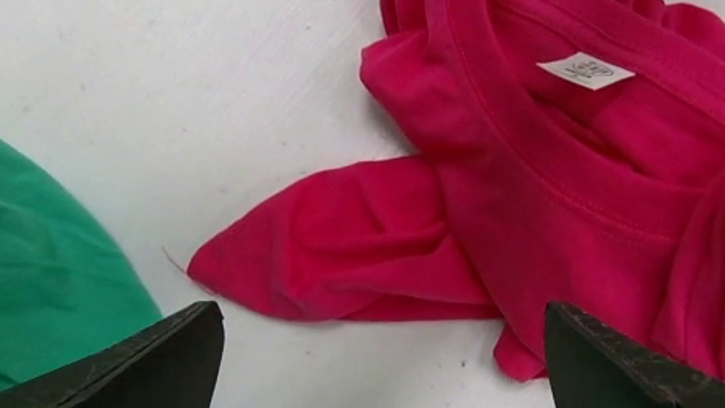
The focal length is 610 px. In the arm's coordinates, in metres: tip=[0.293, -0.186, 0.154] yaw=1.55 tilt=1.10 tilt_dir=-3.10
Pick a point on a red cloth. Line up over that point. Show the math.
Red cloth: at (688, 200)
Going straight down, the gripper lands at: (423, 344)
Gap right in the image ≈ 0.102 m
Gap up in the image ≈ 0.047 m
Image right, in the arm's axes = (cos(yaw), sin(yaw)) = (cos(1.55), sin(1.55)) = (0.021, 1.000)
Image up, in the arm's axes = (-sin(yaw), cos(yaw)) = (-1.000, 0.021)
Move = gap right × image right + gap up × image up = 0.102 × (0.021, 1.000) + 0.047 × (-1.000, 0.021) = (-0.045, 0.103) m
New position = tip + move = (0.293, -0.186) + (-0.045, 0.103) = (0.248, -0.083) m
Distance to move = √((-0.045)² + 0.103²) = 0.112 m
Lined up already (within 0.02 m)? 0.112 ≥ 0.02, so no
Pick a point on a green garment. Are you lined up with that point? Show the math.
Green garment: at (16, 286)
Going straight down, the gripper lands at: (423, 344)
Gap right in the image ≈ -0.194 m
Gap up in the image ≈ 0.027 m
Image right, in the arm's axes = (cos(yaw), sin(yaw)) = (cos(1.55), sin(1.55)) = (0.021, 1.000)
Image up, in the arm's axes = (-sin(yaw), cos(yaw)) = (-1.000, 0.021)
Move = gap right × image right + gap up × image up = -0.194 × (0.021, 1.000) + 0.027 × (-1.000, 0.021) = (-0.031, -0.193) m
New position = tip + move = (0.293, -0.186) + (-0.031, -0.193) = (0.262, -0.379) m
Distance to move = √((-0.031)² + (-0.193)²) = 0.195 m
Lined up (within 0.02 m)? 0.195 ≥ 0.02, so no
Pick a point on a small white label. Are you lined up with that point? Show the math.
Small white label: at (581, 69)
Going straight down, the gripper lands at: (423, 344)
Gap right in the image ≈ 0.067 m
Gap up in the image ≈ 0.097 m
Image right, in the arm's axes = (cos(yaw), sin(yaw)) = (cos(1.55), sin(1.55)) = (0.021, 1.000)
Image up, in the arm's axes = (-sin(yaw), cos(yaw)) = (-1.000, 0.021)
Move = gap right × image right + gap up × image up = 0.067 × (0.021, 1.000) + 0.097 × (-1.000, 0.021) = (-0.096, 0.069) m
New position = tip + move = (0.293, -0.186) + (-0.096, 0.069) = (0.197, -0.117) m
Distance to move = √((-0.096)² + 0.069²) = 0.118 m
Lined up (within 0.02 m)? 0.118 ≥ 0.02, so no
